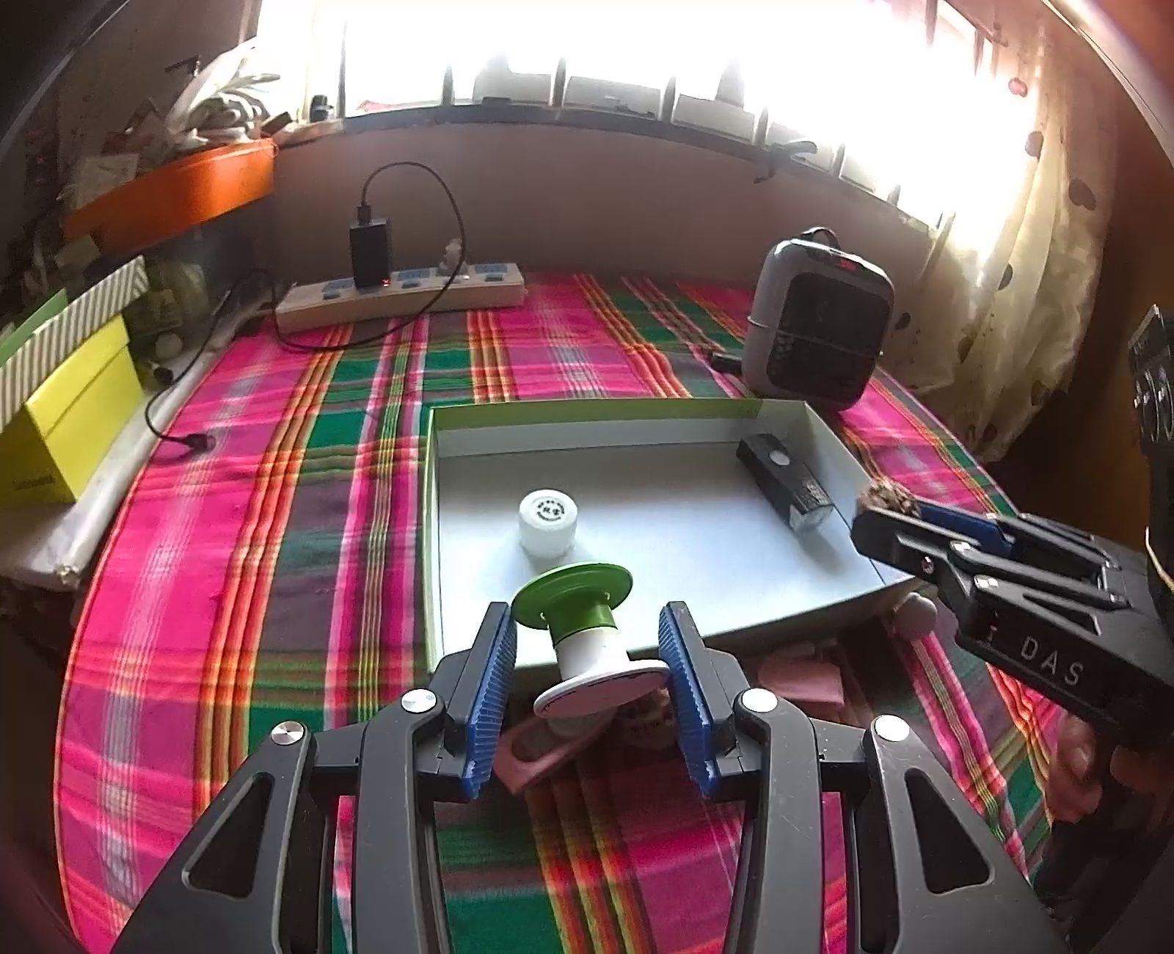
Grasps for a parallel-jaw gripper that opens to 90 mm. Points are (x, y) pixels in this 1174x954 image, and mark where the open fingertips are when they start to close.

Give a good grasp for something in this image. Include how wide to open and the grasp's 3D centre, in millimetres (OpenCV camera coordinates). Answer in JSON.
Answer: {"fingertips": [[498, 528], [596, 537]], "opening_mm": 47, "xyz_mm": [-19, 16, 216]}

